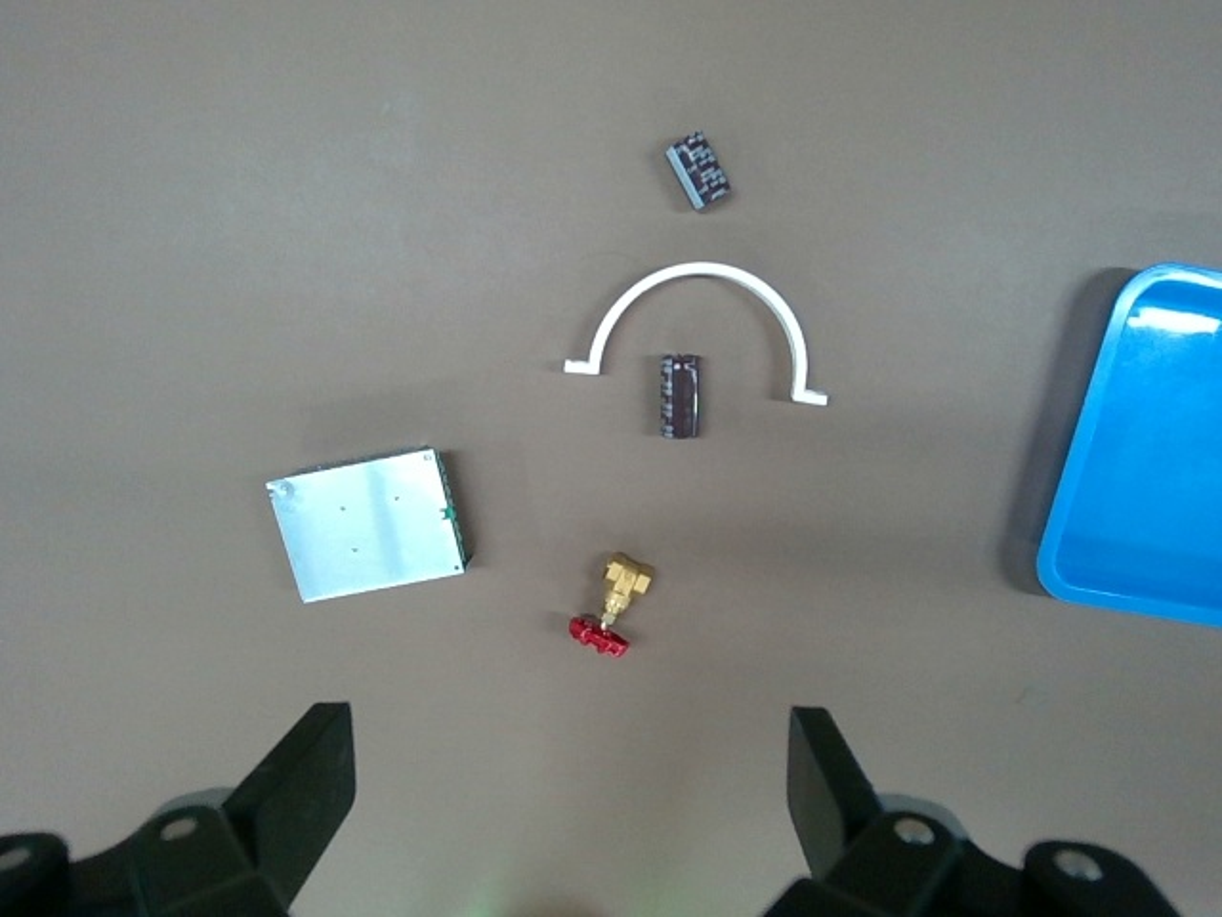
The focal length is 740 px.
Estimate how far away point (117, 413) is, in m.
0.571
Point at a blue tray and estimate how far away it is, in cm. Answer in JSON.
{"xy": [1131, 543], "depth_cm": 60.2}
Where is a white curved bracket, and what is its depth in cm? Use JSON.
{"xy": [697, 268], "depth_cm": 53.4}
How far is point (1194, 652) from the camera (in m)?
0.626
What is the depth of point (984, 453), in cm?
58.7
